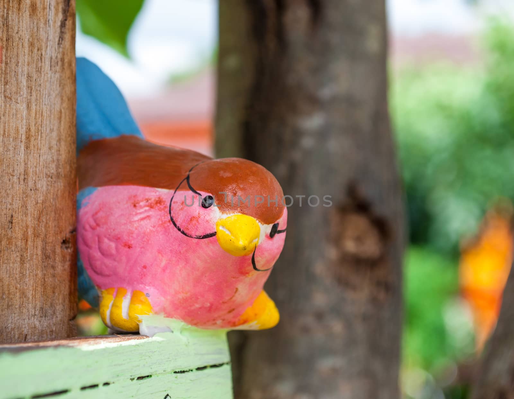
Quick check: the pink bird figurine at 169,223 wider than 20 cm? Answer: No.
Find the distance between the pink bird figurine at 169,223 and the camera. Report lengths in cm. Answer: 32.0 cm.
